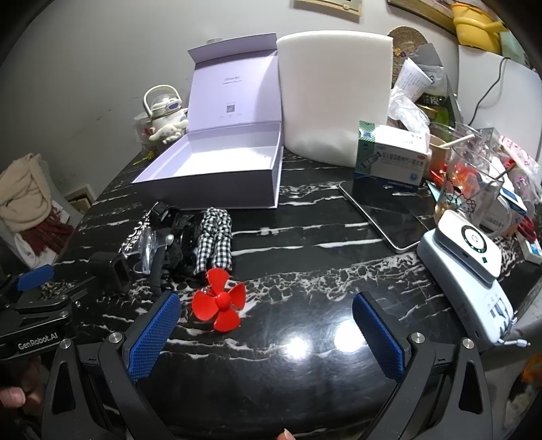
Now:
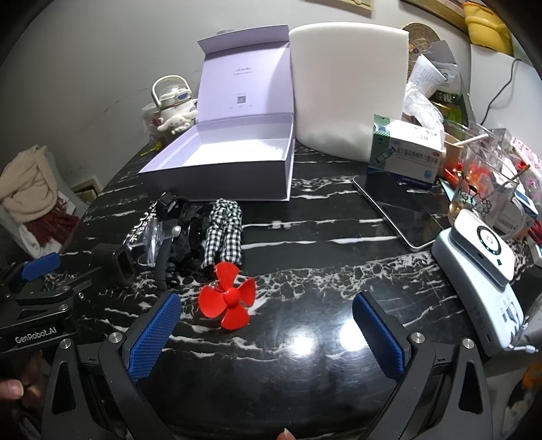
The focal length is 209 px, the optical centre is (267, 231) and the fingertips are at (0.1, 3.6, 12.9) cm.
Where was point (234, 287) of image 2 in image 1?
[225, 292]
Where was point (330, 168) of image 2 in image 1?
[318, 174]
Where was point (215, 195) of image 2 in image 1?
[205, 203]
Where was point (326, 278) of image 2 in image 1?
[312, 281]
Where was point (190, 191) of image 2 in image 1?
[181, 200]
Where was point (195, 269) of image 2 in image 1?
[188, 275]
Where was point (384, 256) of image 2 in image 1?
[369, 258]
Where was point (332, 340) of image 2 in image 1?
[320, 340]
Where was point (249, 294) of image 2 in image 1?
[239, 298]
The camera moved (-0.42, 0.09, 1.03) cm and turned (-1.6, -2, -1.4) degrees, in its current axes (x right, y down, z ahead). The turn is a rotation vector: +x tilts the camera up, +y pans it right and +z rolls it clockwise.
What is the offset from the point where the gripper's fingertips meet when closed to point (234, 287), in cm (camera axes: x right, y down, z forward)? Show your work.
Same point in image 1: (225, 292)
Lens distortion: small
With the camera's turn undone = (225, 292) rotated by (1.6, 2, 1.4) degrees = (231, 284)
Disparity in x = 231 - 234 = -3 px, too small to triangulate
Depth ≈ 15.6 cm
Right of the camera ≈ -2.5 cm
Down from the camera ≈ 4.4 cm
Offset = (right, down, depth) - fingertips = (-2.5, 4.4, 15.6) - (0.1, 3.6, 12.9) = (-2.6, 0.8, 2.7) cm
Would closing now pinch that exact spot? no
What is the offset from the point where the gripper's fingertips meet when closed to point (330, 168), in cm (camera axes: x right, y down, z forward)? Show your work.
Same point in image 1: (318, 174)
Lens distortion: small
With the camera's turn undone = (318, 174) rotated by (1.6, 2, 1.4) degrees = (328, 168)
Disparity in x = 328 - 330 = -2 px, too small to triangulate
Depth ≈ 32.0 cm
Right of the camera ≈ 10.4 cm
Down from the camera ≈ -10.3 cm
Offset = (right, down, depth) - fingertips = (10.4, -10.3, 32.0) - (0.1, 3.6, 12.9) = (10.3, -13.9, 19.1) cm
Would closing now pinch that exact spot? no
